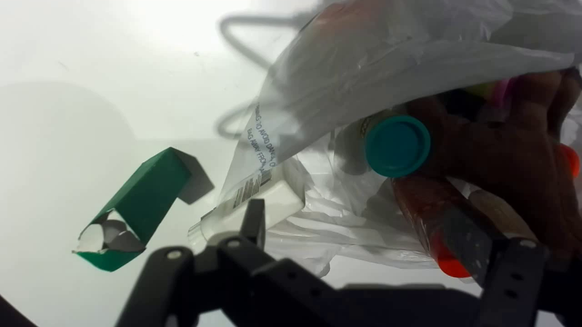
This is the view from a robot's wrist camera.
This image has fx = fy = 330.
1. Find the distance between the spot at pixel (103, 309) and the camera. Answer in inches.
Its depth is about 15.7in.
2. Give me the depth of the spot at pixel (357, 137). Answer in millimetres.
The camera is 304mm from the spot at pixel (357, 137).
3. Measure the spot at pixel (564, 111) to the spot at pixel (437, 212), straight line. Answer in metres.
About 0.127m, straight-line.
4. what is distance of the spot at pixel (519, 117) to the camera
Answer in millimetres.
It's roughly 241mm from the lens.
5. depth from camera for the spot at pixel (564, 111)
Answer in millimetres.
About 261mm from the camera.
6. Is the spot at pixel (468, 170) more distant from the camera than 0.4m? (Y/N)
N.
